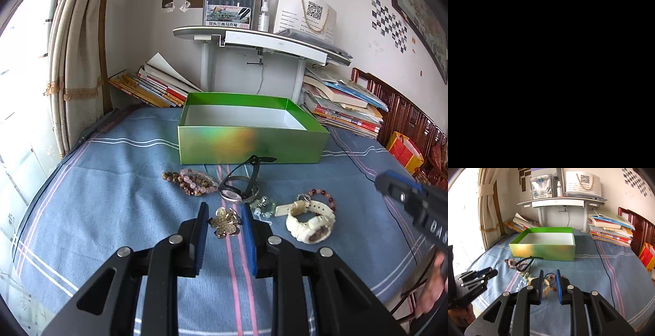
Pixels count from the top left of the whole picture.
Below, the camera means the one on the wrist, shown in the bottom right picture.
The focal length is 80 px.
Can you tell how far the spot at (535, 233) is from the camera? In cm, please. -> The camera is 48.6 centimetres from the spot at (535, 233).
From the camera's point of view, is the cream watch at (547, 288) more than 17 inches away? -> no
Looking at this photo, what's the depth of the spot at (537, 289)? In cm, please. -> It's roughly 7.5 centimetres from the lens.
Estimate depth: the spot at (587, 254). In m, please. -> 0.333 metres.
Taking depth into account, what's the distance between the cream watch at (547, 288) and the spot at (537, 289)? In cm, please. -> Best guess: 12.5 centimetres.
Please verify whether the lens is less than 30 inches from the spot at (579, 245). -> yes
